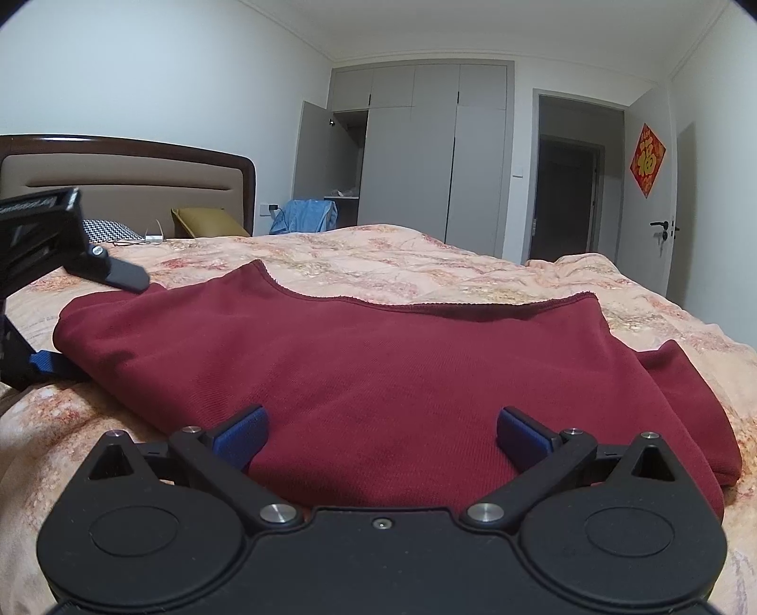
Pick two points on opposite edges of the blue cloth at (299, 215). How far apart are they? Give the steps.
True size ≈ 51.7 cm
Endpoints: (275, 217), (337, 214)
Size in pixels = √((337 − 275)² + (217 − 214)²) = 62 px
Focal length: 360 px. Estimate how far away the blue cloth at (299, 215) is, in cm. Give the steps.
Depth = focal length × true size / size in pixels = 360 × 51.7 / 62 = 300.2 cm
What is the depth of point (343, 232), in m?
1.66
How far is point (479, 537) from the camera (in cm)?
5.0
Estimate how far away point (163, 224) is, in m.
1.58
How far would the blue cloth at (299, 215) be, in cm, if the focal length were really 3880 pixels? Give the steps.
Depth = focal length × true size / size in pixels = 3880 × 51.7 / 62 = 3235.4 cm
